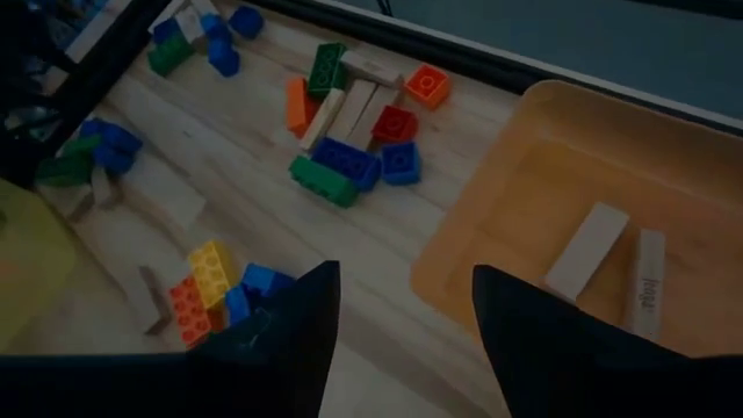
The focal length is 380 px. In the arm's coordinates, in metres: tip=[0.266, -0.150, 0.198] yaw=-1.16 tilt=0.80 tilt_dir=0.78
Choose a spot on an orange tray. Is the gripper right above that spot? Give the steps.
Orange tray: at (586, 150)
Going straight down, the gripper lands at: (482, 330)
Gap right in the picture ≈ 0.097 m
Gap up in the picture ≈ 0.141 m
Picture right, in the arm's axes = (cos(yaw), sin(yaw)) = (cos(-1.16), sin(-1.16)) = (0.399, -0.917)
Picture up, in the arm's axes = (-sin(yaw), cos(yaw)) = (0.917, 0.399)
Move = gap right × picture right + gap up × picture up = 0.097 × (0.399, -0.917) + 0.141 × (0.917, 0.399) = (0.168, -0.033) m
New position = tip + move = (0.266, -0.150) + (0.168, -0.033) = (0.434, -0.183) m
Length of the move = √(0.168² + (-0.033)²) = 0.171 m
Lined up (within 0.02 m)? 0.171 ≥ 0.02, so no
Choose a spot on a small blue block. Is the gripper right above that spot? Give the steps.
Small blue block: at (401, 157)
Going straight down, the gripper lands at: (482, 330)
Gap right in the picture ≈ -0.055 m
Gap up in the picture ≈ 0.148 m
Picture right, in the arm's axes = (cos(yaw), sin(yaw)) = (cos(-1.16), sin(-1.16)) = (0.399, -0.917)
Picture up, in the arm's axes = (-sin(yaw), cos(yaw)) = (0.917, 0.399)
Move = gap right × picture right + gap up × picture up = -0.055 × (0.399, -0.917) + 0.148 × (0.917, 0.399) = (0.114, 0.109) m
New position = tip + move = (0.266, -0.150) + (0.114, 0.109) = (0.380, -0.041) m
Length of the move = √(0.114² + 0.109²) = 0.158 m
Lined up (within 0.02 m)? 0.158 ≥ 0.02, so no
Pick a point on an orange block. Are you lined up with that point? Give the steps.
Orange block: at (430, 83)
Going straight down, the gripper lands at: (482, 330)
Gap right in the picture ≈ -0.026 m
Gap up in the picture ≈ 0.230 m
Picture right, in the arm's axes = (cos(yaw), sin(yaw)) = (cos(-1.16), sin(-1.16)) = (0.399, -0.917)
Picture up, in the arm's axes = (-sin(yaw), cos(yaw)) = (0.917, 0.399)
Move = gap right × picture right + gap up × picture up = -0.026 × (0.399, -0.917) + 0.230 × (0.917, 0.399) = (0.201, 0.116) m
New position = tip + move = (0.266, -0.150) + (0.201, 0.116) = (0.467, -0.034) m
Length of the move = √(0.201² + 0.116²) = 0.232 m
Lined up (within 0.02 m)? 0.232 ≥ 0.02, so no
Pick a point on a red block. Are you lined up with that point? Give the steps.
Red block: at (396, 127)
Going straight down, the gripper lands at: (482, 330)
Gap right in the picture ≈ -0.059 m
Gap up in the picture ≈ 0.182 m
Picture right, in the arm's axes = (cos(yaw), sin(yaw)) = (cos(-1.16), sin(-1.16)) = (0.399, -0.917)
Picture up, in the arm's axes = (-sin(yaw), cos(yaw)) = (0.917, 0.399)
Move = gap right × picture right + gap up × picture up = -0.059 × (0.399, -0.917) + 0.182 × (0.917, 0.399) = (0.143, 0.127) m
New position = tip + move = (0.266, -0.150) + (0.143, 0.127) = (0.409, -0.023) m
Length of the move = √(0.143² + 0.127²) = 0.191 m
Lined up (within 0.02 m)? 0.191 ≥ 0.02, so no
